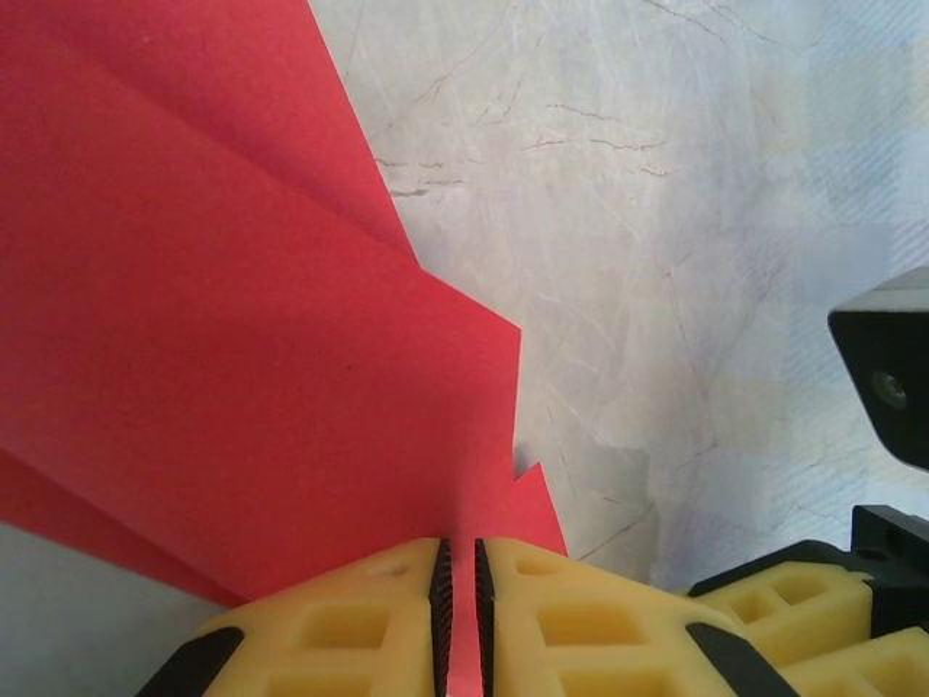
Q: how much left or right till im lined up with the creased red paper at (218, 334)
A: 1.1 in to the left
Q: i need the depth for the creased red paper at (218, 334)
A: approx. 2.5 in
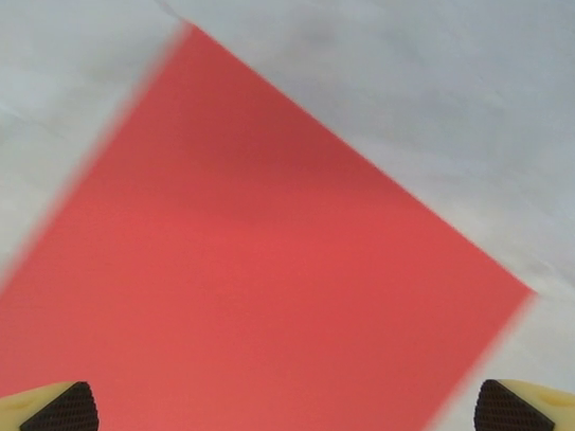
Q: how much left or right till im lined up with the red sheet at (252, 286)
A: 0.5 in to the left
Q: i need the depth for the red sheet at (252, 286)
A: approx. 7.0 in
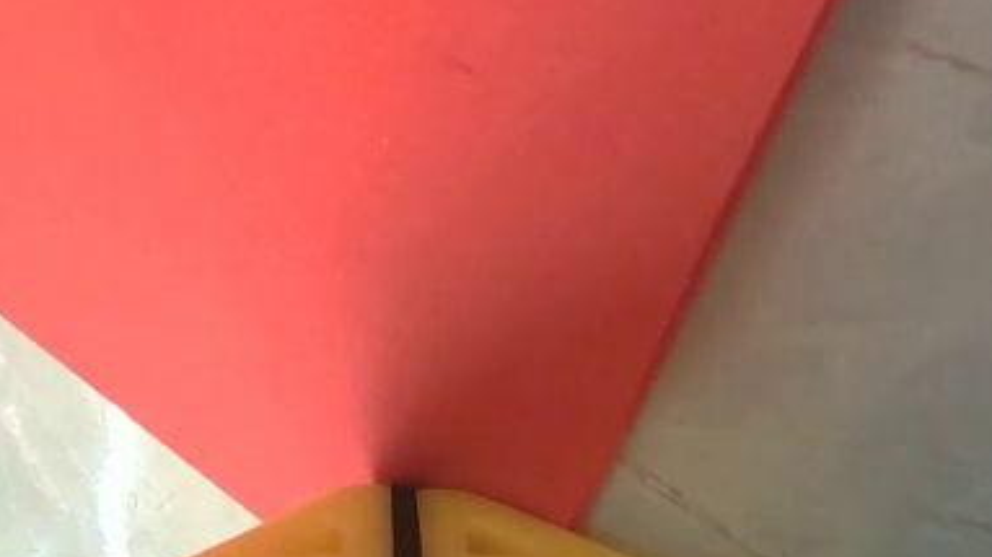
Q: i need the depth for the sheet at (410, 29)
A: approx. 2.7 in
